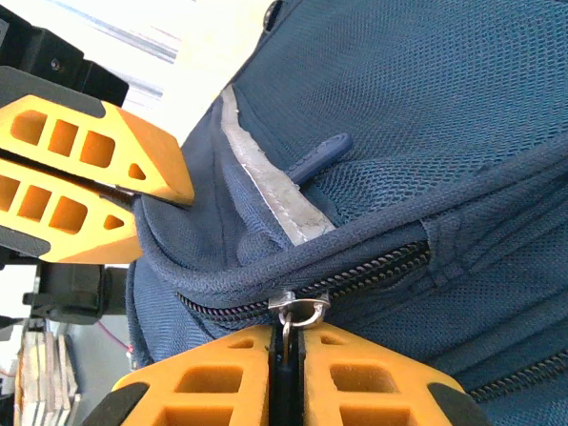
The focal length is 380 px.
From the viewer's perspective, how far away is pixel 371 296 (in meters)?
0.089

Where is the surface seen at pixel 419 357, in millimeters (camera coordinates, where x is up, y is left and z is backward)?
(-36, -34, -94)

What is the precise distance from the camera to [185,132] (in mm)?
548

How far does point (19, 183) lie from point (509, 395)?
0.531 feet

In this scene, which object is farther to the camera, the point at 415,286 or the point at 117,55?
the point at 117,55

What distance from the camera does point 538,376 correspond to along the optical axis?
0.102 meters

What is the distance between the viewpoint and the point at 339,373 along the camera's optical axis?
7.1 centimetres

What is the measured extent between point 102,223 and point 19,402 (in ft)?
2.693

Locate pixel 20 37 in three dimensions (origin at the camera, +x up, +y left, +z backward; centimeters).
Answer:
(6.9, 10.3, -14.5)

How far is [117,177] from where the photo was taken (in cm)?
11.8

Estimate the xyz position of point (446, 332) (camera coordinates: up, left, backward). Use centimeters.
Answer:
(-2.9, -4.0, -9.2)

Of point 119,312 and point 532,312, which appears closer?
point 532,312

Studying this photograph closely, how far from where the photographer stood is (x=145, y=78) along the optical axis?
67.9 centimetres

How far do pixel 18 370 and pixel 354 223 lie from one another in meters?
0.945

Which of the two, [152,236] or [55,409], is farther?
[55,409]

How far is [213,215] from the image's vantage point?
120mm

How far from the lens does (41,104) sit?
119 mm

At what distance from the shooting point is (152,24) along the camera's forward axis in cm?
64.3

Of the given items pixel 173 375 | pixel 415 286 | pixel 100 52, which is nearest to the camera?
pixel 173 375

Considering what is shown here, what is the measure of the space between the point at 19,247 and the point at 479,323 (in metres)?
0.135

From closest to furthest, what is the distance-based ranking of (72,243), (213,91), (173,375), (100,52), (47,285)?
1. (173,375)
2. (72,243)
3. (47,285)
4. (213,91)
5. (100,52)

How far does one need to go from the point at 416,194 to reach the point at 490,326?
43mm

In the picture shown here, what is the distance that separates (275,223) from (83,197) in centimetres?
6.6
